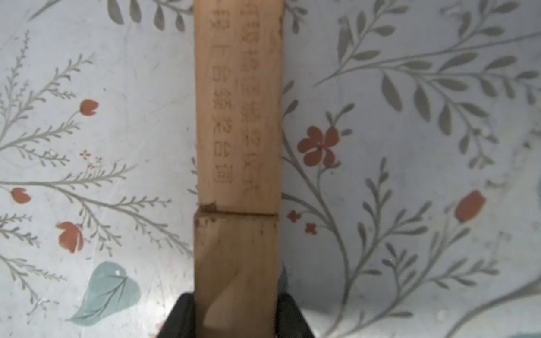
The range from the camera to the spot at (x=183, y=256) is 4 inches.
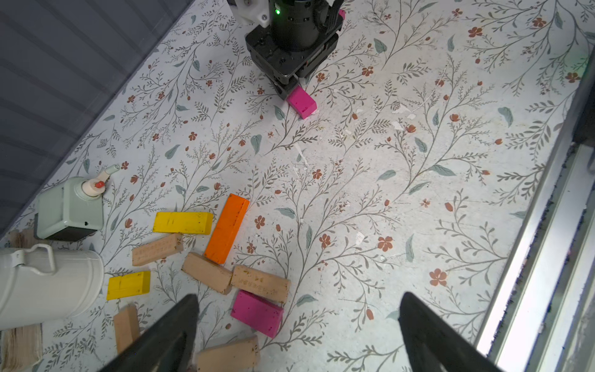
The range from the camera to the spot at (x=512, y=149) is 10 inches.
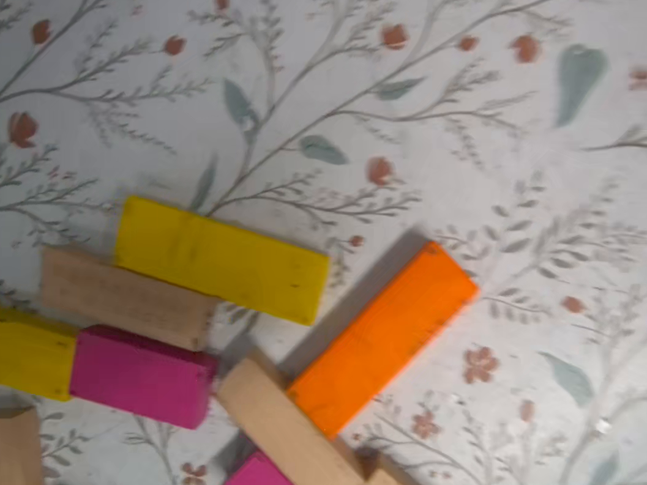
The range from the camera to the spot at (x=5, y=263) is 8 inches.
